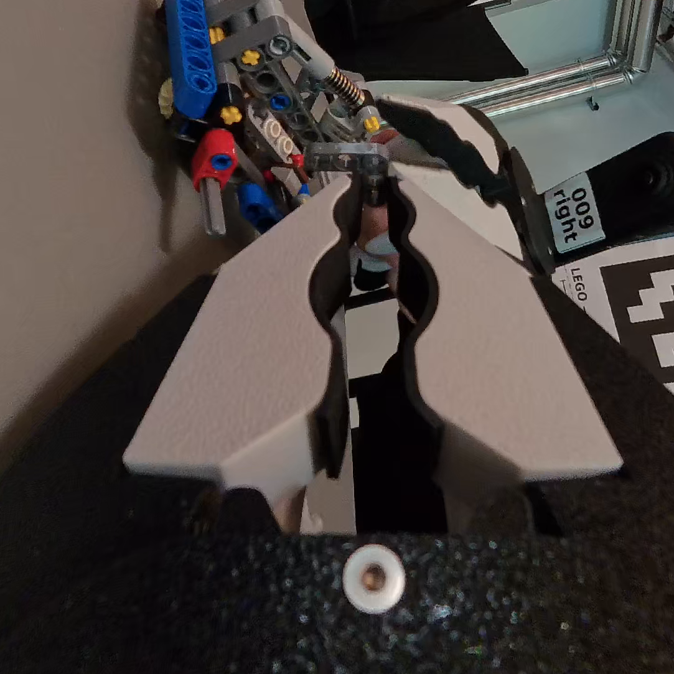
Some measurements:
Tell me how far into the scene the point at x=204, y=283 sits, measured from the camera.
Roughly 3.8 in from the viewpoint.
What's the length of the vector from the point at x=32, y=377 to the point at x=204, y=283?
Looks like 1.2 in.
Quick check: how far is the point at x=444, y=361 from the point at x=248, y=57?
Roughly 3.7 in in a straight line.
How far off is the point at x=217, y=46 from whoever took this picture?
Looks like 4.7 in.
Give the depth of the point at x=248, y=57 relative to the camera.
Around 4.7 in.
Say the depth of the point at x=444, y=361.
The point at x=444, y=361 sits about 3.2 in away.
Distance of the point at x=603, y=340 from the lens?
It's about 3.2 in away.
